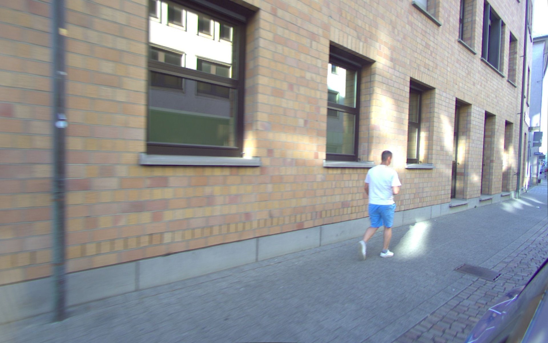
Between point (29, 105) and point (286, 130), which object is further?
point (286, 130)

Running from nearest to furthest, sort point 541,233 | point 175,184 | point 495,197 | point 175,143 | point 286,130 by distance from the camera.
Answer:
point 175,184 < point 175,143 < point 286,130 < point 541,233 < point 495,197

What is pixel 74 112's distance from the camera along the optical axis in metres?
2.68

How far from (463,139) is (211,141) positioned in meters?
9.52

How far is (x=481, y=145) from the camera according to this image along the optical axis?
10253 millimetres

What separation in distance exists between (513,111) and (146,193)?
53.1ft

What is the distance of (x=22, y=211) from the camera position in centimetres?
248

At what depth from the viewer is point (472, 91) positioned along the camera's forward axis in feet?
31.2

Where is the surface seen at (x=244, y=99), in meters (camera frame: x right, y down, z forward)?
(-0.39, -0.99, 4.24)

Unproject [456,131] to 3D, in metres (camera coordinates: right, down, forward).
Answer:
(6.43, -1.22, 9.77)

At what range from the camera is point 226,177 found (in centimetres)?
375

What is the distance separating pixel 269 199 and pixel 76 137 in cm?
249

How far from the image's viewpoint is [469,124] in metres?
9.67

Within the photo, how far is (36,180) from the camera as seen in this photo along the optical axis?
8.33 ft

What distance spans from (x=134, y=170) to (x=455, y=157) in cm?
1059

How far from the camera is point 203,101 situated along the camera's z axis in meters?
3.87

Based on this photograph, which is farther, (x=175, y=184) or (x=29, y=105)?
(x=175, y=184)

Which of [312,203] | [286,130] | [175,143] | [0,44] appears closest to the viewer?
[0,44]

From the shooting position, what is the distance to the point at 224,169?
12.2 feet

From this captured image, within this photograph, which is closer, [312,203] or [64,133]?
[64,133]

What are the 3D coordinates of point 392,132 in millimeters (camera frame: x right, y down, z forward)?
(2732, -769, 6346)

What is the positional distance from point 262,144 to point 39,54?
2.59 metres

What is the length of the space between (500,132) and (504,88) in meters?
1.78
